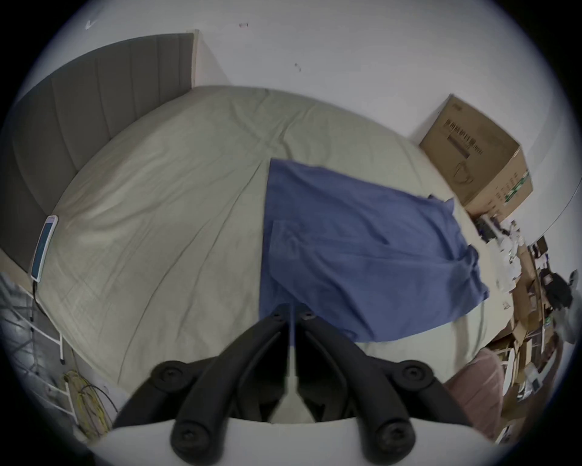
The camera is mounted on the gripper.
What depth does the camera see the surface at (299, 233) at in inches? Say it as you would aloud.
nine inches

Which one's nearer, the surface at (275, 255) or the surface at (239, 96)?
the surface at (275, 255)

Can you estimate how far the surface at (275, 255) is from the surface at (245, 236) in inches? Say it as you would aloud.
two inches

Quick one: depth of the surface at (245, 236) in inches? Say it as you would aloud.
nine inches

Estimate the distance between the camera and the surface at (417, 313). Give it in inches. Say it as you would aloud.
eight inches

How far is the surface at (247, 192) from me, looking through this camera in inches? Say it as you would aloud.
ten inches

what is distance between the surface at (417, 313) and the surface at (278, 267)
Give it in inches. Say it as you would aloud.
nine inches

